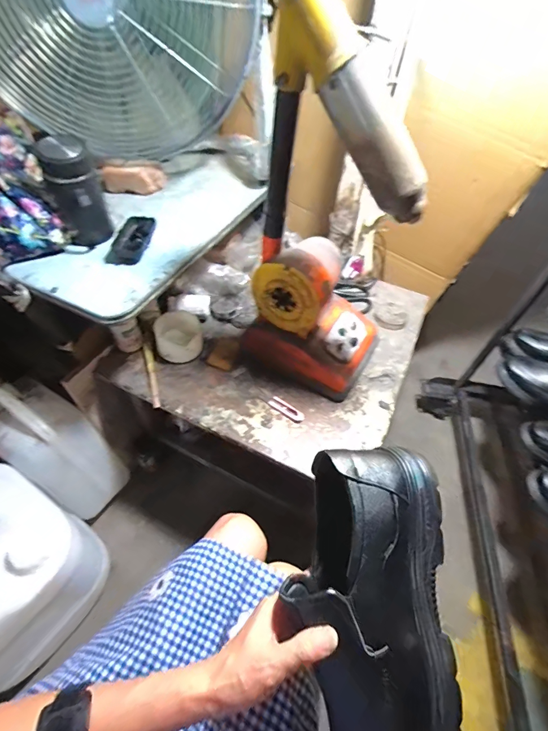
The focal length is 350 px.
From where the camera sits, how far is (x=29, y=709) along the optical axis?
273mm

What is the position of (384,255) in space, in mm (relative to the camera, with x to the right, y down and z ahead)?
(291, -291, 931)

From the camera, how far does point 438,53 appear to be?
0.598 m

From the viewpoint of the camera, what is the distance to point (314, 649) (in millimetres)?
256

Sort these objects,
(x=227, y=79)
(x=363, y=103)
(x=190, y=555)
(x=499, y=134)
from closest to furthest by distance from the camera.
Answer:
(x=363, y=103) < (x=190, y=555) < (x=499, y=134) < (x=227, y=79)

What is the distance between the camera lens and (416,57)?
0.607 meters

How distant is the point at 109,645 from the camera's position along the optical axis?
41.1 centimetres

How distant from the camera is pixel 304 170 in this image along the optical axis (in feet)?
2.846

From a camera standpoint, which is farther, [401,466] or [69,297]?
[69,297]

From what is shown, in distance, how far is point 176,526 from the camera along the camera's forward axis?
3.156 feet

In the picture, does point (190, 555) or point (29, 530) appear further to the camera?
point (29, 530)

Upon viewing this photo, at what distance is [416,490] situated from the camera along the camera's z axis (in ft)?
0.977

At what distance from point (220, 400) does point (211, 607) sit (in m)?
0.326

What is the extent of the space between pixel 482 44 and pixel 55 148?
696 millimetres

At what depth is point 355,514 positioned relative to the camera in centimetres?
28.3

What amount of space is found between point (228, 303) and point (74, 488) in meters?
0.519

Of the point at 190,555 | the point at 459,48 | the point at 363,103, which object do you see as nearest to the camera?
the point at 363,103

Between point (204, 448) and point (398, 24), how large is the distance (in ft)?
3.039

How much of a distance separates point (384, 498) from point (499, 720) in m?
0.745

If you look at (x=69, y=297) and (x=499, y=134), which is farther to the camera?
(x=499, y=134)

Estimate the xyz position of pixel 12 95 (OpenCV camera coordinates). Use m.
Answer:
(-0.476, -0.491, 0.643)

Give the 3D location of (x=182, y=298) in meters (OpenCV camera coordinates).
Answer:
(-0.196, -0.143, 0.753)

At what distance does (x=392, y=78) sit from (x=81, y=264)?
0.627m
